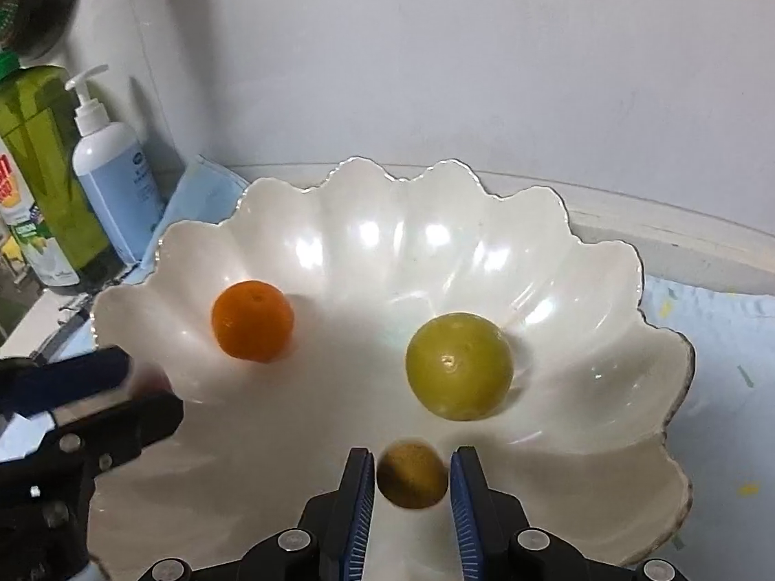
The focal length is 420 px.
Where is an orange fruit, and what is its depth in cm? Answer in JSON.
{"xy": [253, 321], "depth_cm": 21.0}
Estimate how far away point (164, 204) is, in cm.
30.9
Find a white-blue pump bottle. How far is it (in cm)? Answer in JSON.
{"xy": [111, 175], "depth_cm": 24.6}
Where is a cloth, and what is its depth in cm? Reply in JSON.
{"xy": [764, 388], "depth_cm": 18.4}
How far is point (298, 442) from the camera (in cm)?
19.7
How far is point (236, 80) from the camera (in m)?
0.237
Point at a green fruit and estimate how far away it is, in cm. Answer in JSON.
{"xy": [458, 366], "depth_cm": 17.1}
